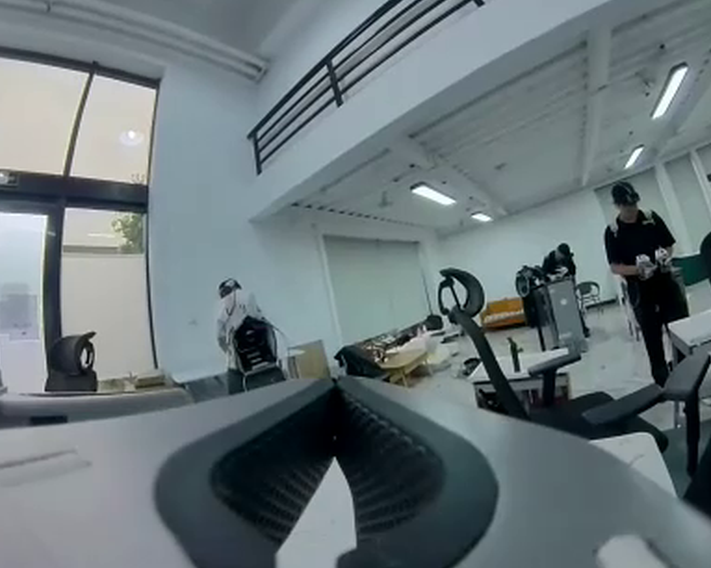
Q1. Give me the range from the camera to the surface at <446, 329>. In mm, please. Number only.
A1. 5786

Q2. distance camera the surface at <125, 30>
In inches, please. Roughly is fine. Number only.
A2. 73

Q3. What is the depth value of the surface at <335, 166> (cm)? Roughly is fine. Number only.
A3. 235

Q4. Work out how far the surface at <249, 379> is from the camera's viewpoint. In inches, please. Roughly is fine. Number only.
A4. 71

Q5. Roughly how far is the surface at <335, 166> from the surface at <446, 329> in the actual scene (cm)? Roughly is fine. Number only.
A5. 449

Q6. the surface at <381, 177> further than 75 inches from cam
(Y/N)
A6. Y.

